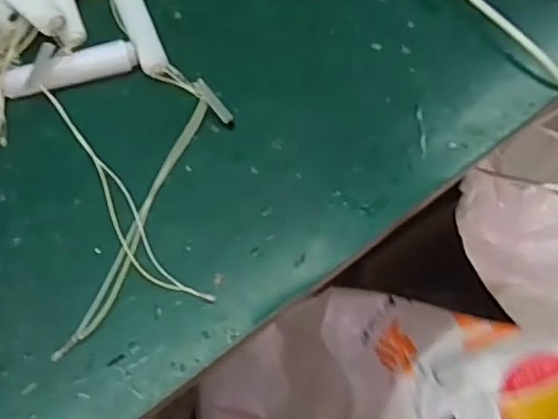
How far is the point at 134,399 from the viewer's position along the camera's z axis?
32.6 centimetres

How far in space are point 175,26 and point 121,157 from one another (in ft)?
0.384

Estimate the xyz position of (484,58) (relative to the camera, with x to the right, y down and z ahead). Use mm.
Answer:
(140, -105, 450)

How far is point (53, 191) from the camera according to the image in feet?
1.226

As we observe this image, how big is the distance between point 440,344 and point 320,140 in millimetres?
340

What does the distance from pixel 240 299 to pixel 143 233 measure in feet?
0.226

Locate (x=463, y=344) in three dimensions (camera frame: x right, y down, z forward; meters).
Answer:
(0.179, 0.132, 0.651)

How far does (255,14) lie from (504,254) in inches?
14.74

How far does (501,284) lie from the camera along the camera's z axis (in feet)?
2.350

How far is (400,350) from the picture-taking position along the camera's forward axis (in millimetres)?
669

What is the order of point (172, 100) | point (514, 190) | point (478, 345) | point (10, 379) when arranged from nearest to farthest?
point (10, 379), point (172, 100), point (514, 190), point (478, 345)

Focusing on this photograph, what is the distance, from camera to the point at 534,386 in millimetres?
600

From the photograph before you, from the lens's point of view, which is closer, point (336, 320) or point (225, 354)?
point (225, 354)

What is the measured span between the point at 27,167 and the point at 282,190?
160mm

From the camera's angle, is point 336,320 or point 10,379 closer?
point 10,379

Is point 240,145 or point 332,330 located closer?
point 240,145

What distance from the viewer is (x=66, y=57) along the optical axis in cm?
39.0

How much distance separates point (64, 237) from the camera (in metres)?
0.362

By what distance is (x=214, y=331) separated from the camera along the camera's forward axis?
13.53 inches

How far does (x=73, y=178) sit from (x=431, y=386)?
419mm

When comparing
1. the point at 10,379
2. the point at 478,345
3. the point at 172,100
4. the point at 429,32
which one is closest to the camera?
the point at 10,379

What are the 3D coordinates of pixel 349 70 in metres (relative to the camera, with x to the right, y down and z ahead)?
(0.047, -0.094, 0.429)

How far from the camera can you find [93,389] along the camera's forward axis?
12.86 inches
